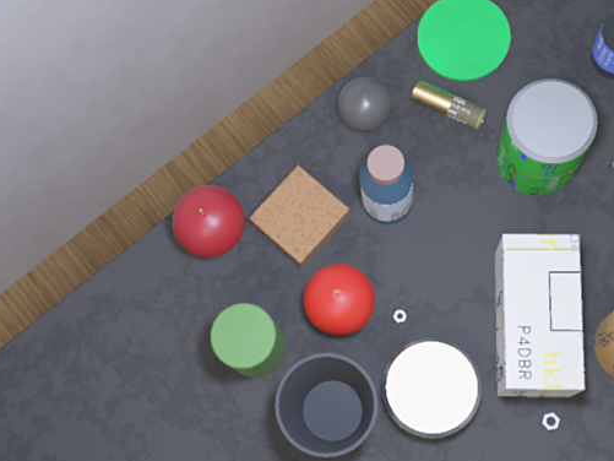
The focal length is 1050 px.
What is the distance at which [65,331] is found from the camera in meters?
0.97

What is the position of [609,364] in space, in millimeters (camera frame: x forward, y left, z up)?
(889, -258, -114)

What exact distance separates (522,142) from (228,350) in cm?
29.8

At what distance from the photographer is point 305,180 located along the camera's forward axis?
0.96m

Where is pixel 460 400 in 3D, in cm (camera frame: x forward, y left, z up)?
(89.3, -13.1, -14.5)

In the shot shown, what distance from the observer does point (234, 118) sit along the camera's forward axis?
1786 mm

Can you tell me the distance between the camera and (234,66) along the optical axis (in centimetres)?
164.9

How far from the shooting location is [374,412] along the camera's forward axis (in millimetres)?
849

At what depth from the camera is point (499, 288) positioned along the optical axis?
910 millimetres

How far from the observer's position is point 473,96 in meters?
0.99

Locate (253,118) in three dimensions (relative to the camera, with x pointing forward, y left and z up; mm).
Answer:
(1783, 92, 191)

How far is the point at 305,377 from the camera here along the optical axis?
89.8 cm

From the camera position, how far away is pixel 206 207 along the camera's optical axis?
925mm
